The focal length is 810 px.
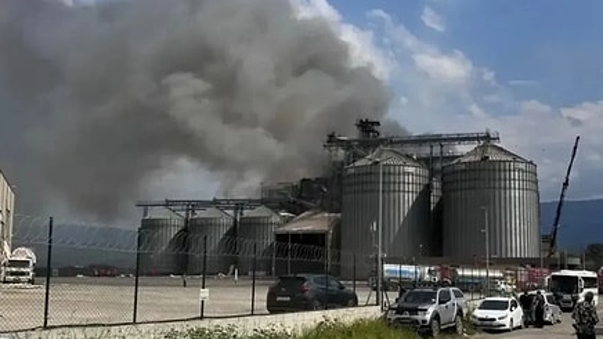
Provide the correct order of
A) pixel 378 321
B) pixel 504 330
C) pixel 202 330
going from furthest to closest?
pixel 504 330 → pixel 378 321 → pixel 202 330

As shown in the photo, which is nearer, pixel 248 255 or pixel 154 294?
pixel 248 255

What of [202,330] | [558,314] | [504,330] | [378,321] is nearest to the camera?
[202,330]

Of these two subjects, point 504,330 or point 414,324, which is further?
point 504,330

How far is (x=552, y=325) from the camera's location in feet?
118

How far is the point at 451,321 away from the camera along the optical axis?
2822 cm

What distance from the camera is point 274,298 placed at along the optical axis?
25.7 meters

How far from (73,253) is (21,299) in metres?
18.0

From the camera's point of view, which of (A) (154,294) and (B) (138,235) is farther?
(A) (154,294)

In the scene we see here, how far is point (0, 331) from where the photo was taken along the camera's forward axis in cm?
1280

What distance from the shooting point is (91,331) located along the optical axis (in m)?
13.6

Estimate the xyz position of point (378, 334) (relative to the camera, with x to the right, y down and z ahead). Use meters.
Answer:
(2.16, 4.63, 22.77)

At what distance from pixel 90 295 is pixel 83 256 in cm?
883

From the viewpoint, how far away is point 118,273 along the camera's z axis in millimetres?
18418

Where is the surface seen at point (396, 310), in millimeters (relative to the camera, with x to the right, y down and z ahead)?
(3093, 4604, 26409)

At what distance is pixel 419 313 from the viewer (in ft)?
85.4

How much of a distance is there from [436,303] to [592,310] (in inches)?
411

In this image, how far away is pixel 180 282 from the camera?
3501 centimetres

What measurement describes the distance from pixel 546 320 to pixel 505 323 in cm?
532

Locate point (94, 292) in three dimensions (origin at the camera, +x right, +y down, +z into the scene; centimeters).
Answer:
(-588, 350, 2315)

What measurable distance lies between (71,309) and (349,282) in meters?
12.8

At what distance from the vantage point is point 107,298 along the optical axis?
27.2 m

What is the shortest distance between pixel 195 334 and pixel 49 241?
10.2 ft
